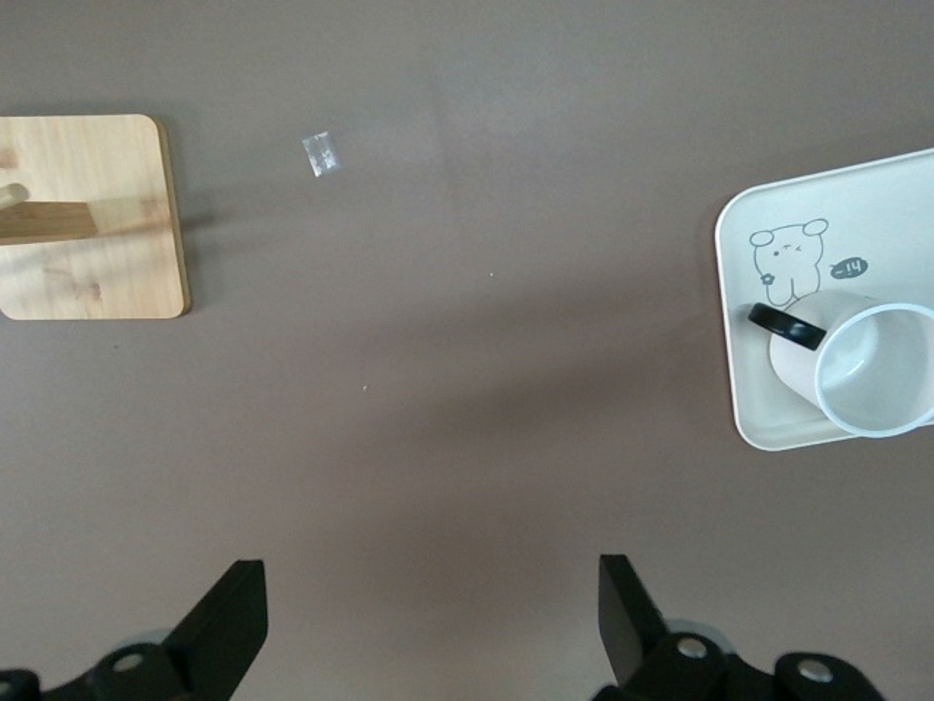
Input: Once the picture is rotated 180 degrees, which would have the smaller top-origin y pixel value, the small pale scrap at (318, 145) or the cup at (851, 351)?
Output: the cup
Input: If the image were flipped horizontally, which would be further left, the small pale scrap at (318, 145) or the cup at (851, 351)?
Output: the cup
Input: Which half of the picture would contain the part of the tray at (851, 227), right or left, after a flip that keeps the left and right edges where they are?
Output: right
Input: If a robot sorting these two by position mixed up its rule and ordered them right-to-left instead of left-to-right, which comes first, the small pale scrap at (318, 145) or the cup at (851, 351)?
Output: the cup
